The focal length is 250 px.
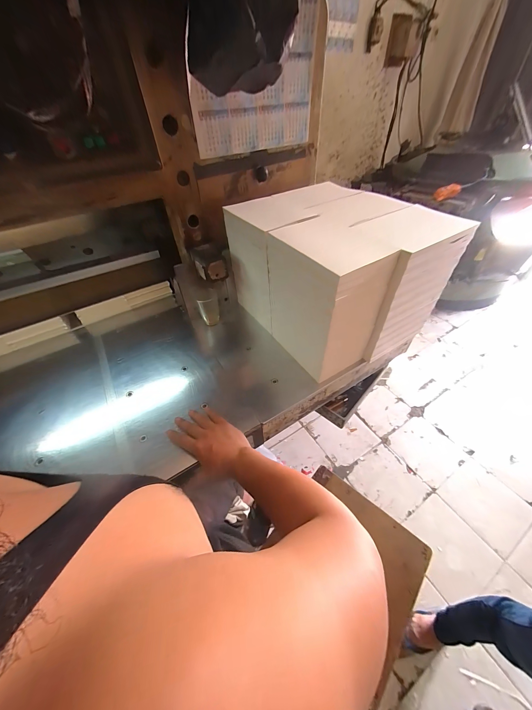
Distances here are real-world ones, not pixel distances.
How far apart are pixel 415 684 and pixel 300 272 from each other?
1.249 m

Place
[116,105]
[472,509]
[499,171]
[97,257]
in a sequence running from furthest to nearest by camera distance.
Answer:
[499,171] → [472,509] → [97,257] → [116,105]

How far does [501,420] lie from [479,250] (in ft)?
3.243

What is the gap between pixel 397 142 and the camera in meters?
1.856

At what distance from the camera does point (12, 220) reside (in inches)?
18.07

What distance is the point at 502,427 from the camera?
122.9cm

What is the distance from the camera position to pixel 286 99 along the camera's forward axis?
1.834ft

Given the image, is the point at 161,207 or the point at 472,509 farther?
the point at 472,509

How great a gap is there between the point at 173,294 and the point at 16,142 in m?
0.496

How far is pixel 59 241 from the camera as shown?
572 mm

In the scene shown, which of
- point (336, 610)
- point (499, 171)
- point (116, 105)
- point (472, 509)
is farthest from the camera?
point (499, 171)

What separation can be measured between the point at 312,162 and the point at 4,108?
620 mm

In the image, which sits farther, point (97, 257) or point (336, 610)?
point (97, 257)

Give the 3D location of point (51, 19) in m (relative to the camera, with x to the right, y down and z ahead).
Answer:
(-0.282, -0.442, 0.326)

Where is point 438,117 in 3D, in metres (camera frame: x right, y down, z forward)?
(1.224, -1.688, 1.755)

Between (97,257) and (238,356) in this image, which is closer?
(97,257)

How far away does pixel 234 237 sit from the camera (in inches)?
25.34

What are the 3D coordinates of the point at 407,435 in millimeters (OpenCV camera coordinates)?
(725, 412, 1269)

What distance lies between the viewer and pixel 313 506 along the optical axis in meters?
0.298

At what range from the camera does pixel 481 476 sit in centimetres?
110.9

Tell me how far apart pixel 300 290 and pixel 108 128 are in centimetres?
43.2

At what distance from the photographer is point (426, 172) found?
54.32 inches

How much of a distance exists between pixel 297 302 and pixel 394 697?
1190mm
